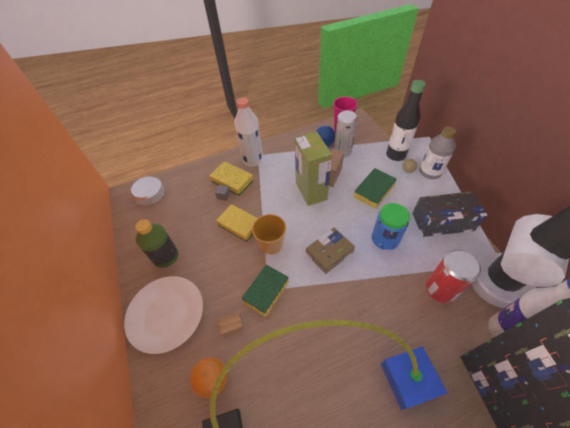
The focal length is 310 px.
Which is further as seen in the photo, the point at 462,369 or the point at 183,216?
the point at 183,216

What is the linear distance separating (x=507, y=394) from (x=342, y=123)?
0.67 meters

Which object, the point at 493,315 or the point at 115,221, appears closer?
the point at 493,315

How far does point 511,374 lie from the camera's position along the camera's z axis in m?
0.48

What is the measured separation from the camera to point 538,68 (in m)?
0.71

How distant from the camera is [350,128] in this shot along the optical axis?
0.86 m

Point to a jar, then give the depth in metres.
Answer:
(390, 226), 0.679 metres

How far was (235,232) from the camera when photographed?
2.595ft

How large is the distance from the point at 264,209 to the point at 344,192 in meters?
0.23

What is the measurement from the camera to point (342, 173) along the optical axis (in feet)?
2.99

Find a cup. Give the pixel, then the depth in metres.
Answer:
(269, 232), 0.786 metres

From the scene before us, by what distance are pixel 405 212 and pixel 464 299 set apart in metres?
0.23

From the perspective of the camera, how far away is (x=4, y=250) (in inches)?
16.06

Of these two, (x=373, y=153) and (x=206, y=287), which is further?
(x=373, y=153)

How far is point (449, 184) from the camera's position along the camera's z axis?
0.87 meters

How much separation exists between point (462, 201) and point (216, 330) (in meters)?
0.64

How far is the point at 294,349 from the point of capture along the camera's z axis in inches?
25.05

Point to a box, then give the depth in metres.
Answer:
(312, 167), 0.735 metres

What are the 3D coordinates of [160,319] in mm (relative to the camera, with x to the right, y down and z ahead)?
(-270, 229, 682)

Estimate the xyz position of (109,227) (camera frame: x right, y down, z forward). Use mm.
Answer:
(-456, 34, 815)

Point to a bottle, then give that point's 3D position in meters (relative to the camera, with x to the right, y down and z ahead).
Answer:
[438, 154], at (0.397, -0.154, 0.812)
